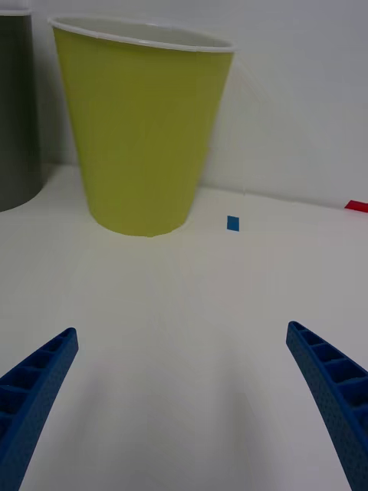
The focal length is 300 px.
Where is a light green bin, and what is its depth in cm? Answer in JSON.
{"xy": [142, 118], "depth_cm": 30.4}
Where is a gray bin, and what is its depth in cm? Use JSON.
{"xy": [19, 150], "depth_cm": 39.5}
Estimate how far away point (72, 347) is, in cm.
14.5
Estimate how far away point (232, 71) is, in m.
0.435
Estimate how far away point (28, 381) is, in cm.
11.9
